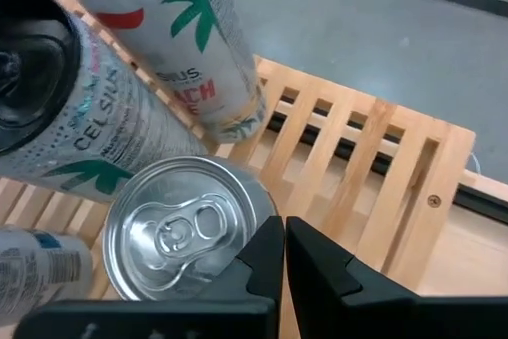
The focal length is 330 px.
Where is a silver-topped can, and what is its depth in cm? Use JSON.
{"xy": [175, 230], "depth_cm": 10.6}
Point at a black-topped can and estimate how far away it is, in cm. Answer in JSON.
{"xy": [0, 70], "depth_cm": 9.3}
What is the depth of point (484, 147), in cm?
117.2
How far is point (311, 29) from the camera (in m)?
1.397
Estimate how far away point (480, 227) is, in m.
0.349
